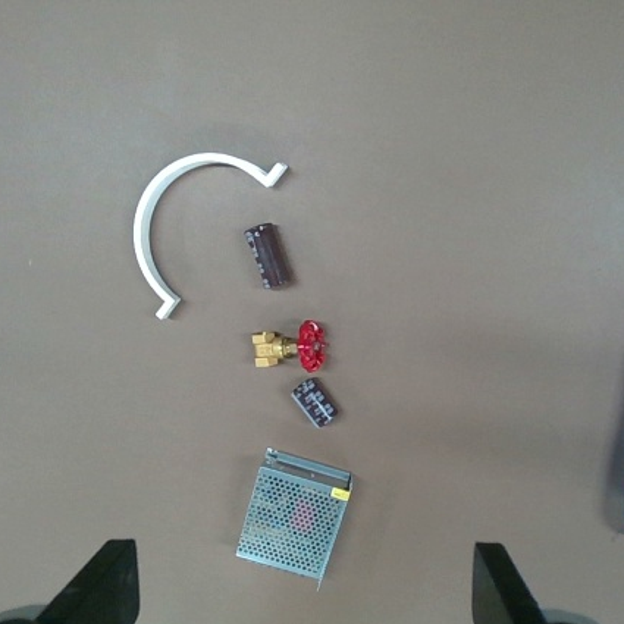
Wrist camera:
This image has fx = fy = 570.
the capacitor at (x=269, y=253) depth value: 56.4cm.
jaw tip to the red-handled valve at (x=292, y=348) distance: 42.7cm.
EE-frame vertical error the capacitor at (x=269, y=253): Up 13.1cm.
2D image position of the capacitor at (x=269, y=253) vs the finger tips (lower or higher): Higher.
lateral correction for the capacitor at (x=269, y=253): Left 6.1cm.
